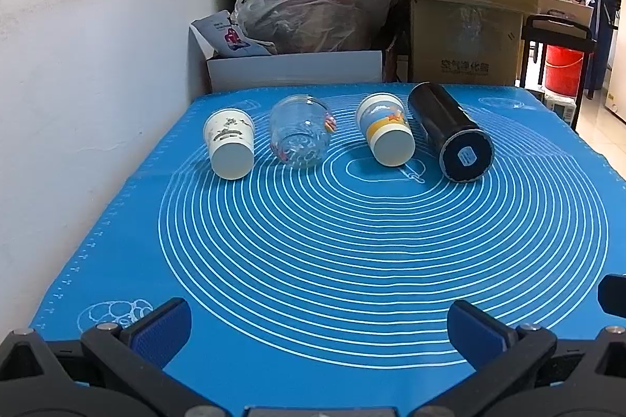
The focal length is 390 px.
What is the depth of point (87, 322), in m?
0.280
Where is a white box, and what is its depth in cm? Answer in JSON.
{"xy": [294, 70], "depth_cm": 73.3}
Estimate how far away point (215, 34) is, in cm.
69.9
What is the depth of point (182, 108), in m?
0.688
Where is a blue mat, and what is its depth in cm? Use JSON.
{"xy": [373, 245], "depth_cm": 35.0}
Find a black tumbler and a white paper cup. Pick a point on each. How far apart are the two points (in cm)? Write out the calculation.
Black tumbler: at (451, 133), depth ≈ 40.0 cm
White paper cup: at (229, 142), depth ≈ 42.8 cm
Difference in the image plane ≈ 24.4 cm
Depth difference = 42.8 - 40.0 = 2.8 cm
Straight-line distance = √(difference in the image plane² + depth difference²) = √(24.4² + 2.8²) = 24.6 cm
